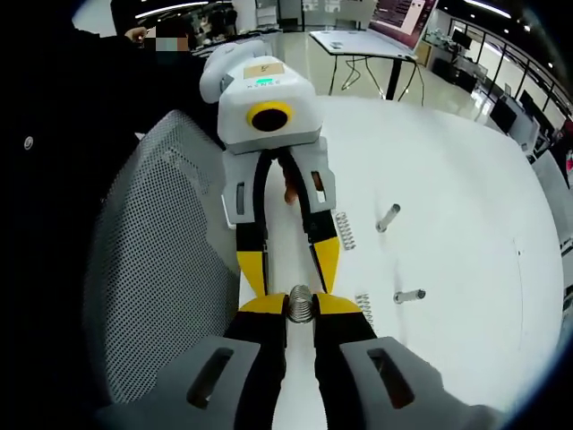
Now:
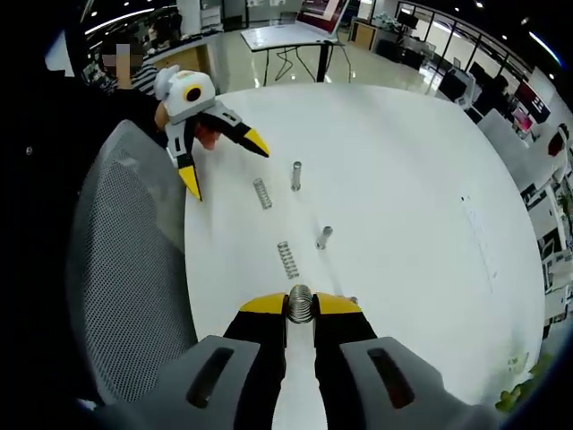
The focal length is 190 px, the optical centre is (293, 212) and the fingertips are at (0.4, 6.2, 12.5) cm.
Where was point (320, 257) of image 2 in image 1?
[396, 313]
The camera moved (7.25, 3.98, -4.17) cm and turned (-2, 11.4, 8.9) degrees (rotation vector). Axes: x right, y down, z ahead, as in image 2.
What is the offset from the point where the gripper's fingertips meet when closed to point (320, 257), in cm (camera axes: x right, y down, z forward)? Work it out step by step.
In image 1: (396, 313)
Lens distortion: too large to triangulate
Estimated depth ≈ 26.5 cm
Right of the camera ≈ 3.8 cm
Down from the camera ≈ 6.5 cm
Offset = (right, down, depth) - fingertips = (3.8, 6.5, 26.5) - (0.4, 6.2, 12.5) = (3.4, 0.3, 14.0) cm
If I closed now, would that point be between the fingertips? no
